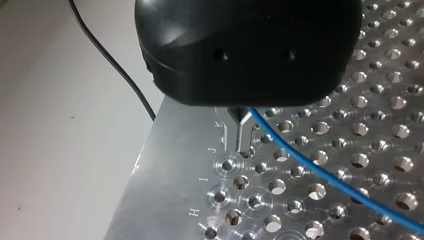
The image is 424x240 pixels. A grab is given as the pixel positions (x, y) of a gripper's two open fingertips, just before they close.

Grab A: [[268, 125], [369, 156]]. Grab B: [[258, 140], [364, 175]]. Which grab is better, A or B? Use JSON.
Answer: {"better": "B", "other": "misses"}

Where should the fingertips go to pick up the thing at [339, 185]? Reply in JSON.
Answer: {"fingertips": [[257, 146], [359, 182]]}

